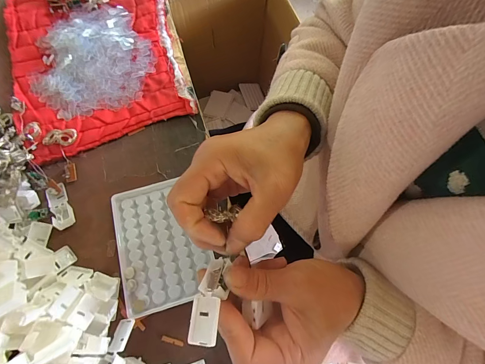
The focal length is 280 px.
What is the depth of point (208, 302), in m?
0.184
